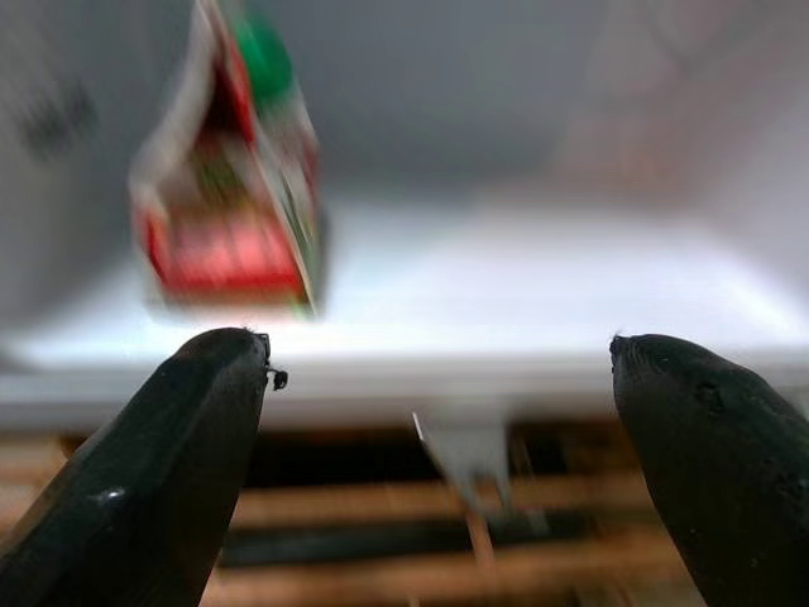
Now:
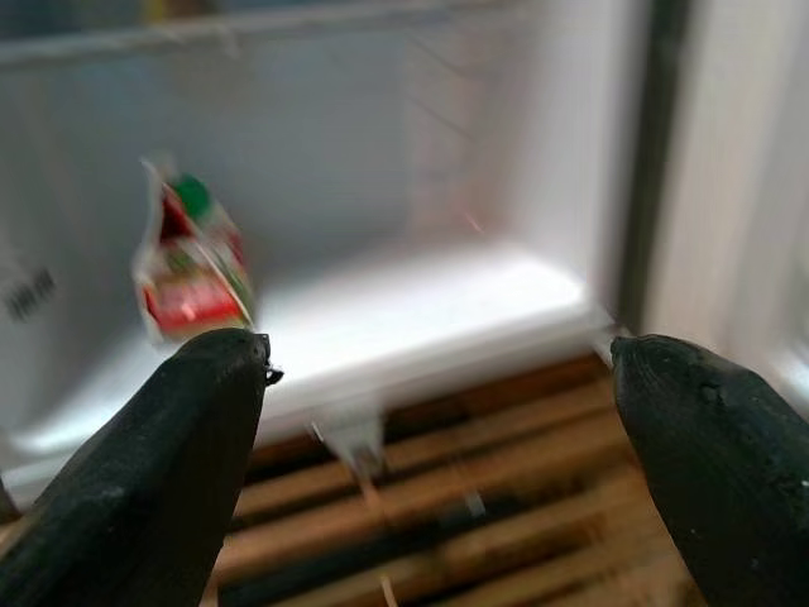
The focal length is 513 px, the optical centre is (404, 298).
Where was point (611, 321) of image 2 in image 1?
out of view
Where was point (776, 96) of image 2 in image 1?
out of view
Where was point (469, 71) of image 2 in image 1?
out of view
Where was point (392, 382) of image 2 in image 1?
[538, 390]
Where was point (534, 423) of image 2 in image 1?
hidden
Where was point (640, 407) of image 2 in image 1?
on the gripper
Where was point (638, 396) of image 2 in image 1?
on the gripper
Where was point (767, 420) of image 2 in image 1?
on the gripper
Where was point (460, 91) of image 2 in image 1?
out of view
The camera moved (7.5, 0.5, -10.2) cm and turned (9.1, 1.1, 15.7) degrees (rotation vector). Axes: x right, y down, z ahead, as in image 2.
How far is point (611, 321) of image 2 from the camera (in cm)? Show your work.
Match in image 1: out of view, so can't triangulate
Estimated depth ≈ 33.6 cm
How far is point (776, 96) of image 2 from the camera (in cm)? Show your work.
Match in image 1: out of view, so can't triangulate
Estimated depth ≈ 19.0 cm
